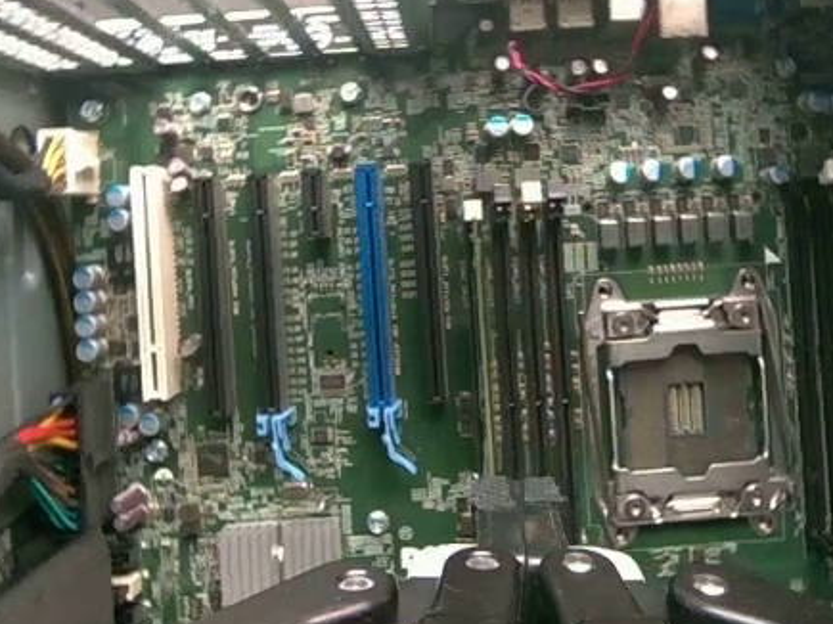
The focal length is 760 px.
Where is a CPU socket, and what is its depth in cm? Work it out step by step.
Location: (680, 374)
Edges: (679, 298), (697, 520)
Size in the image = √((697 - 679)² + (520 - 298)²) = 223 px
Physical size ≈ 8.5 cm
Distance = focal length · physical size / size in the image = 760 · 8.5 / 223 = 29.0 cm
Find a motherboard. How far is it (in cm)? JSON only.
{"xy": [422, 297], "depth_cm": 28.3}
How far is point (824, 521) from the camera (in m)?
0.29
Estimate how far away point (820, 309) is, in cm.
29.5
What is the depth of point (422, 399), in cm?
29.3
